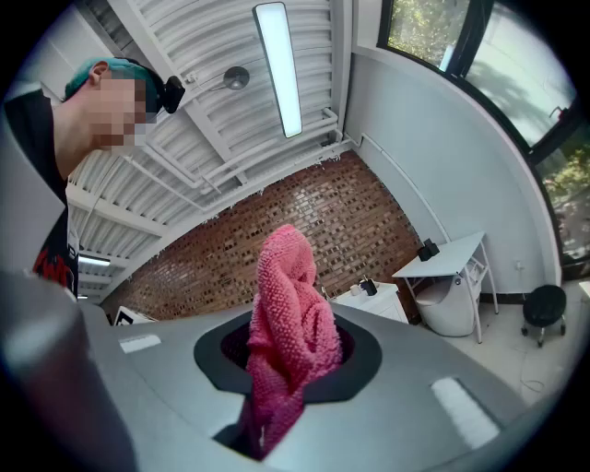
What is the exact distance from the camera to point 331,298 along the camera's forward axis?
1.406 meters

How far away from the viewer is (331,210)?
169.3 cm

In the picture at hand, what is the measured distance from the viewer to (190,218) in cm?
195.9

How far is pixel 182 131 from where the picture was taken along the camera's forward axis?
109.0cm

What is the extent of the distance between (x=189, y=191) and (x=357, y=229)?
7.963 ft

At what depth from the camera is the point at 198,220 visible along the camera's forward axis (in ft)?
6.320

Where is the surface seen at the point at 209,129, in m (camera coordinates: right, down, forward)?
(-0.904, -1.088, 1.160)

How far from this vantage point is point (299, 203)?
5.843ft

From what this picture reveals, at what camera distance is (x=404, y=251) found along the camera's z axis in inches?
56.03

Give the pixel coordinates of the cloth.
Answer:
(288, 322)

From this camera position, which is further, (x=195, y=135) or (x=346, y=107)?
(x=346, y=107)

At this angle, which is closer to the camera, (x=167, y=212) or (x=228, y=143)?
(x=228, y=143)

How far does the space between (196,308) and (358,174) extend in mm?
2954

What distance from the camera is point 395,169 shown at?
1.347 metres

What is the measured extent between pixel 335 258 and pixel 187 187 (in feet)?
7.431

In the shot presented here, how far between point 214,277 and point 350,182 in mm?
2244

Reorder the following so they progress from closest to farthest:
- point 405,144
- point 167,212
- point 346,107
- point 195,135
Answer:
point 405,144 < point 195,135 < point 346,107 < point 167,212

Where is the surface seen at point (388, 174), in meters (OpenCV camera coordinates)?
(1.210, -0.719, 1.510)
